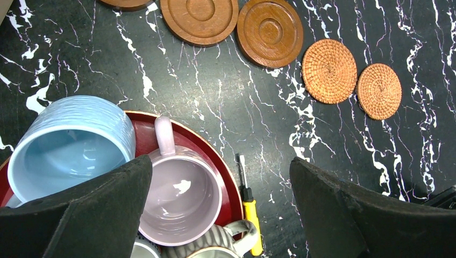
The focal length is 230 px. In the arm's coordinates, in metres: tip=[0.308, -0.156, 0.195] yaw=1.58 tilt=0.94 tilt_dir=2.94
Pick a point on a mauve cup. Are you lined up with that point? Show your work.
Mauve cup: at (183, 206)
Spot straight below the gripper: (191, 149)
Gap right in the image ~ -0.008 m
Gap up in the image ~ -0.068 m
Image right, in the arm's axes = (cos(yaw), sin(yaw)) = (cos(1.58), sin(1.58)) = (-0.009, 1.000)
Image up, in the arm's axes = (-sin(yaw), cos(yaw)) = (-1.000, -0.009)
Move = gap right * image right + gap up * image up = -0.008 * (-0.009, 1.000) + (-0.068) * (-1.000, -0.009) = (0.068, -0.007) m
Goal = tip + move = (0.308, -0.156) + (0.068, -0.007) = (0.376, -0.163) m
Length of the move = sqrt(0.068**2 + (-0.007)**2) = 0.068 m
Lined up (within 0.02 m)? 0.068 >= 0.02, so no
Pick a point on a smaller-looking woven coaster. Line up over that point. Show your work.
Smaller-looking woven coaster: at (379, 90)
Spot straight below the gripper: (191, 149)
Gap right in the image ~ 0.338 m
Gap up in the image ~ 0.100 m
Image right, in the arm's axes = (cos(yaw), sin(yaw)) = (cos(1.58), sin(1.58)) = (-0.009, 1.000)
Image up, in the arm's axes = (-sin(yaw), cos(yaw)) = (-1.000, -0.009)
Move = gap right * image right + gap up * image up = 0.338 * (-0.009, 1.000) + 0.100 * (-1.000, -0.009) = (-0.103, 0.337) m
Goal = tip + move = (0.308, -0.156) + (-0.103, 0.337) = (0.205, 0.181) m
Length of the move = sqrt((-0.103)**2 + 0.337**2) = 0.352 m
Lined up before the move (within 0.02 m)? 0.352 >= 0.02, so no
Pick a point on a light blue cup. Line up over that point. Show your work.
Light blue cup: at (78, 142)
Spot straight below the gripper: (191, 149)
Gap right in the image ~ -0.125 m
Gap up in the image ~ 0.007 m
Image right, in the arm's axes = (cos(yaw), sin(yaw)) = (cos(1.58), sin(1.58)) = (-0.009, 1.000)
Image up, in the arm's axes = (-sin(yaw), cos(yaw)) = (-1.000, -0.009)
Move = gap right * image right + gap up * image up = -0.125 * (-0.009, 1.000) + 0.007 * (-1.000, -0.009) = (-0.006, -0.125) m
Goal = tip + move = (0.308, -0.156) + (-0.006, -0.125) = (0.302, -0.281) m
Length of the move = sqrt((-0.006)**2 + (-0.125)**2) = 0.125 m
Lined up before the move (within 0.02 m)? 0.125 >= 0.02, so no
